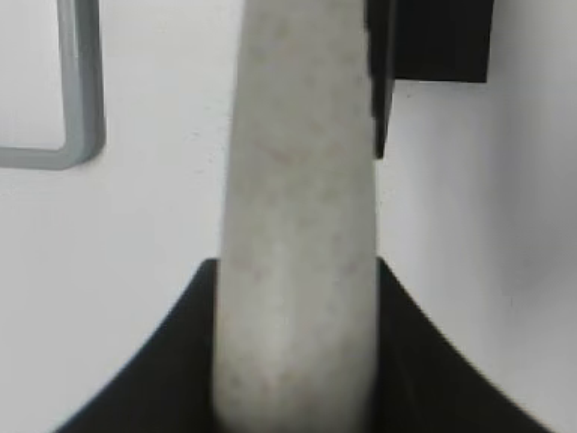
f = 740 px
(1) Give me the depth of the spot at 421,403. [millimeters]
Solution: Estimated at 79 millimeters.
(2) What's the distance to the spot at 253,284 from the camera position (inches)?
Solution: Roughly 3.4 inches from the viewpoint.
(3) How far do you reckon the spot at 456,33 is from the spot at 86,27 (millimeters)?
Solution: 124 millimeters
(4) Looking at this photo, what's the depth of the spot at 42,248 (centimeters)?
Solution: The depth is 28.4 centimeters.
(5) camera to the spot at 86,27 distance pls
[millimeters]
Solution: Around 249 millimeters.
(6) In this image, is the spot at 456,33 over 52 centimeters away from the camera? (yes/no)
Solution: no
